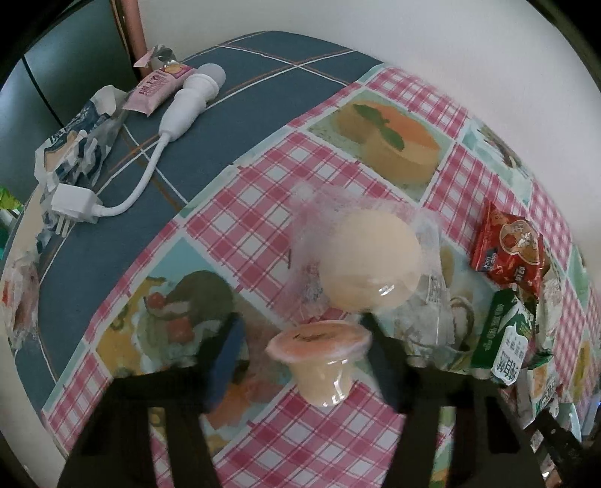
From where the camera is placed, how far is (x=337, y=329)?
9.9 cm

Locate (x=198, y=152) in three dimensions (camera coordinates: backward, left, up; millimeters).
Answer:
(-167, 85, 89)

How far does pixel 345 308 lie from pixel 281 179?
10.1 centimetres

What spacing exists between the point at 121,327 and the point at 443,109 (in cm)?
37.7

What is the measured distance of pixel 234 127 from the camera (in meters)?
0.179

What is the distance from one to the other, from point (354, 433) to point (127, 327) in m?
0.161

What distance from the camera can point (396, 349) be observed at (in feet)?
0.260

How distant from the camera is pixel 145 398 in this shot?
5.1cm

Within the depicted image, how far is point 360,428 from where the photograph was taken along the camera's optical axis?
108mm

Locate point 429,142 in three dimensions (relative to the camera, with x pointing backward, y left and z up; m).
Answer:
(-0.184, -0.130, 0.116)

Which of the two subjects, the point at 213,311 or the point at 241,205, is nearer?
the point at 213,311

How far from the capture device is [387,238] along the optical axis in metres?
0.101

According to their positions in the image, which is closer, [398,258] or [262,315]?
[398,258]

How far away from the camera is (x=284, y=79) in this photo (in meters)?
0.212

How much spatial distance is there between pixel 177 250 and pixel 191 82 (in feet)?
0.568

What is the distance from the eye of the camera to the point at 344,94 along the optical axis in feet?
0.668

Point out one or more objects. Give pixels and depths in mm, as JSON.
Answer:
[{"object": "jelly cup", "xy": [325, 360], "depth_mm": 87}, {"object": "wrapped bun", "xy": [370, 263], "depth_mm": 98}]
